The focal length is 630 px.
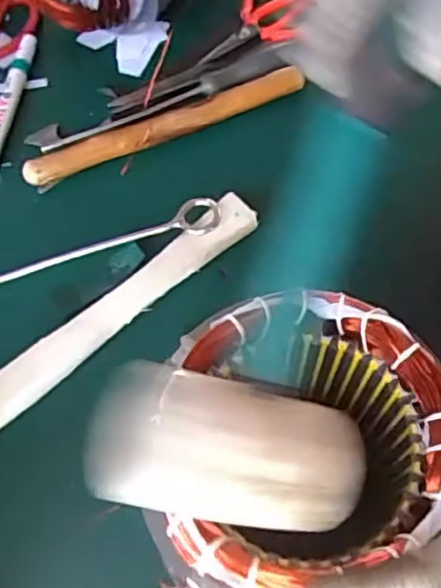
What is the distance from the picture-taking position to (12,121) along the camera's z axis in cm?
54.7

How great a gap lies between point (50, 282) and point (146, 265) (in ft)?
0.239

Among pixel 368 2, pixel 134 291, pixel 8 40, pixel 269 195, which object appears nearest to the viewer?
pixel 368 2

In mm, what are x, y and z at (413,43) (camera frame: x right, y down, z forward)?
(65, -84, 203)

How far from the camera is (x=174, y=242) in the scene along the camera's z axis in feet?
1.561

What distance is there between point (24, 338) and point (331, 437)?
310 mm

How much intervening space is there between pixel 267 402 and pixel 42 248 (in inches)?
13.08

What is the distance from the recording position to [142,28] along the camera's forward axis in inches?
22.81

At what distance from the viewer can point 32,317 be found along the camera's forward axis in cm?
47.7

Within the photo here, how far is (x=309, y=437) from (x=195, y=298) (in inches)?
10.48

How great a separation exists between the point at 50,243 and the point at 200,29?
0.848 ft

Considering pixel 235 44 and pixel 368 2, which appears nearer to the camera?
pixel 368 2

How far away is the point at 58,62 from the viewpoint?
577 mm

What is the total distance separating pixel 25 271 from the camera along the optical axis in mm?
490

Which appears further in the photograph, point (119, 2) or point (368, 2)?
point (119, 2)

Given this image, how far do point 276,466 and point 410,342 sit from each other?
0.330 ft

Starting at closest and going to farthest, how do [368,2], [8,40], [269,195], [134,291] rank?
[368,2]
[134,291]
[269,195]
[8,40]

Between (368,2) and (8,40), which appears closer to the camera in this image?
(368,2)

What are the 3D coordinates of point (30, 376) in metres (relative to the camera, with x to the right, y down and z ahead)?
(-0.131, 0.057, 0.447)

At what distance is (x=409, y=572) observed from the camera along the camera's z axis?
225mm

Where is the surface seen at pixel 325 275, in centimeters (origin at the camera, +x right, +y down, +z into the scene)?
(8.6, -1.5, 50.4)

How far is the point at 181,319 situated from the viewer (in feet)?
1.559

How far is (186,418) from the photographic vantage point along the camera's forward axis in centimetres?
20.5
